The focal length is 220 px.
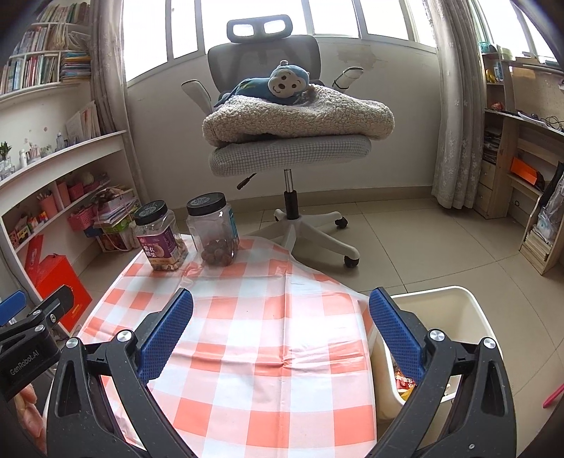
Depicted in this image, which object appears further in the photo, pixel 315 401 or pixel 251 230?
pixel 251 230

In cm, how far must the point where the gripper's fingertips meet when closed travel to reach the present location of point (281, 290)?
30.8

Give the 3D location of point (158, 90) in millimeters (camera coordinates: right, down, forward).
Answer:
(-802, -904, 1014)

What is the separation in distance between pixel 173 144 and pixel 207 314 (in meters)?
1.217

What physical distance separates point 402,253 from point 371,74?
1050 mm

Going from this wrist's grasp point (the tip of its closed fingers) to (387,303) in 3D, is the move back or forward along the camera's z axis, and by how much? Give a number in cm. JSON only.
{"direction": "back", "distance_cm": 3.7}

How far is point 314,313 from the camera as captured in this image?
1.206 ft

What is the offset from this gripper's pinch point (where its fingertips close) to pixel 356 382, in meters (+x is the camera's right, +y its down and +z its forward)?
(0.104, 0.180, 0.111)

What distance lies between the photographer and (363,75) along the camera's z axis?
989 millimetres

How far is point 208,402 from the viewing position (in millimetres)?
231

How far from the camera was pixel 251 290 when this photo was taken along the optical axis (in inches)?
17.15

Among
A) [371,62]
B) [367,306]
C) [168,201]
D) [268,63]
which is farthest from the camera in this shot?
[168,201]

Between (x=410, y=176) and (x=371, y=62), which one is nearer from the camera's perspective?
(x=371, y=62)

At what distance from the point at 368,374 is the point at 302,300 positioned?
0.188 metres

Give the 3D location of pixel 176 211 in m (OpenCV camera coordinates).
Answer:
(-0.766, -0.139, 1.434)

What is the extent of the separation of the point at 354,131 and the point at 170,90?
1189 mm

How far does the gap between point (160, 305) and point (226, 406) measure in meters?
0.281

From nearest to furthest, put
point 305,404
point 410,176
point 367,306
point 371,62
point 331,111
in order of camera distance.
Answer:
point 305,404 → point 367,306 → point 331,111 → point 371,62 → point 410,176

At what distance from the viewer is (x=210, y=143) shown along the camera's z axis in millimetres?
562

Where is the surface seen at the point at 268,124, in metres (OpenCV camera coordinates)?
(-0.036, -0.268, 0.506)

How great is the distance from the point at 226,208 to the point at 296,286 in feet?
0.785

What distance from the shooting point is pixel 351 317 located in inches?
13.65

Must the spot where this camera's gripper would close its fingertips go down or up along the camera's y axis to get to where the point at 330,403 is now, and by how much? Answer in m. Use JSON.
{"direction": "down", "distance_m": 0.198}

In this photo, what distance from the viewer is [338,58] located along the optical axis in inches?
37.28

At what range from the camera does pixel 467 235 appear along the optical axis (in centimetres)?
88.4

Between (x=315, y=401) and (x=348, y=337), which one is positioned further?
(x=348, y=337)

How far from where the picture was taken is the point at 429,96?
38.80 inches
